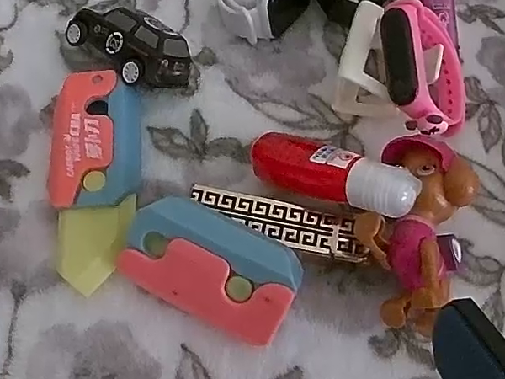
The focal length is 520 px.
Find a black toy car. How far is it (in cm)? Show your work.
Position in the image: (135, 53)
Opposite edges: (118, 70), (152, 16)
Size in pixels = √((152 − 118)² + (70 − 16)²) = 64 px
Physical size ≈ 3.1 cm
Depth = focal length × physical size ÷ size in pixels = 520 × 3.1 ÷ 64 = 25.2 cm
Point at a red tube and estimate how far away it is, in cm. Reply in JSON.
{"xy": [316, 167], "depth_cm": 20.6}
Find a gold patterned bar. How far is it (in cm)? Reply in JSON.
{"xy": [273, 226], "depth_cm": 21.6}
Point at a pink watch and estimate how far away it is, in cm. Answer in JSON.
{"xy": [421, 66], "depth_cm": 21.6}
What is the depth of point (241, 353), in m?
0.205
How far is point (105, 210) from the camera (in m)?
0.225
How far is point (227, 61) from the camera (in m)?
0.276
